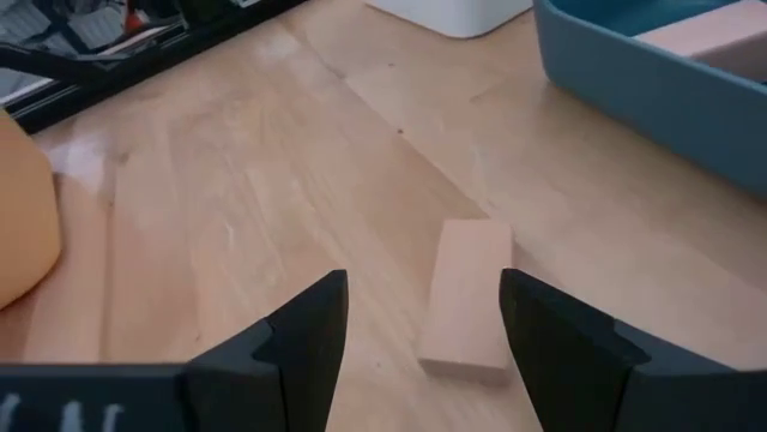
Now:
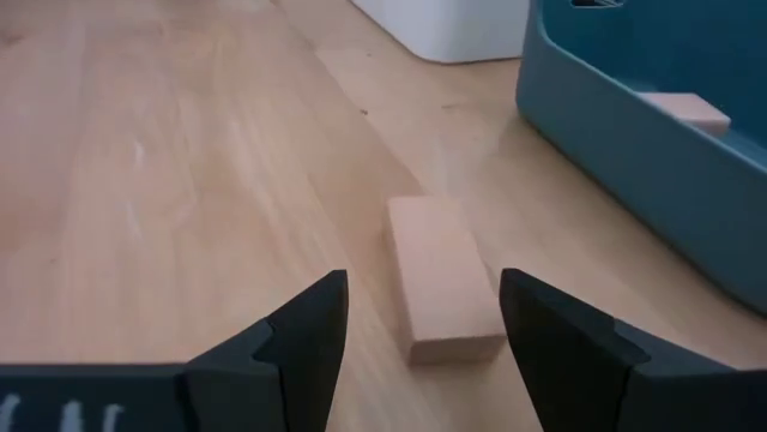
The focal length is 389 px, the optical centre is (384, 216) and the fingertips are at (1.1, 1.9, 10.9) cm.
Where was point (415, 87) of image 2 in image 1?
[443, 83]
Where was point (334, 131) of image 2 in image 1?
[378, 161]
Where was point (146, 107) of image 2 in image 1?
[225, 187]
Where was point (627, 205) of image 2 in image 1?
[683, 158]
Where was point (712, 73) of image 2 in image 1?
out of view
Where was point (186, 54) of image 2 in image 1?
[243, 125]
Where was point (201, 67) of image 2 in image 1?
[257, 134]
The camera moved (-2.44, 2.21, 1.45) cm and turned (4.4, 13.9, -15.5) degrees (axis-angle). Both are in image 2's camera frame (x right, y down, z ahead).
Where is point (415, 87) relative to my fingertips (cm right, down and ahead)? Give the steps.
Match in image 1: (443, 83)
Lens distortion: small
Corrected for the turn = (443, 83) rotated by (-4.4, -13.9, 15.5) degrees = (377, 124)
Disparity in x = 377 − 415 = -38 px
Pixels from centre = 377 − 384 = -7 px
Depth = (focal length × move right − pixels from centre × move ahead) / disparity = (389 × (-2.44) − (-7) × 1.45) / (-38) = (-949.16 − (-10.15)) / (-38) = -939.01 / (-38) = 24.7 cm
Right of the camera = (x − centre x) × depth / focal length = (415 − 384) × 24.7 / 389 = 2.0 cm
Down from the camera = (y − centre y) × depth / focal length = (87 − 216) × 24.7 / 389 = -8.2 cm
Offset = (right, down, depth) − fingertips = (2.0, -8.2, 24.7) − (1.1, 1.9, 10.9) = (0.9, -10.1, 13.8) cm
Is that point where the fingertips would close? no
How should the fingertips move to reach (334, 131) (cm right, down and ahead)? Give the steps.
Match in image 1: (378, 161)
Lens distortion: small
Corrected for the turn = (378, 161) rotated by (-4.4, -13.9, 15.5) degrees = (294, 177)
Disparity in y = 177 − 131 = 46 px
Pixels from centre = 177 − 216 = -39 px
Depth = (focal length × move down − pixels from centre × move ahead) / disparity = (389 × 2.21 − (-39) × 1.45) / 46 = (859.69 − (-56.55)) / 46 = 916.24 / 46 = 19.9 cm
Right of the camera = (x − centre x) × depth / focal length = (334 − 384) × 19.9 / 389 = -2.6 cm
Down from the camera = (y − centre y) × depth / focal length = (131 − 216) × 19.9 / 389 = -4.3 cm
Offset = (right, down, depth) − fingertips = (-2.6, -4.3, 19.9) − (1.1, 1.9, 10.9) = (-3.7, -6.2, 9.0) cm
Is that point where the fingertips would close? no
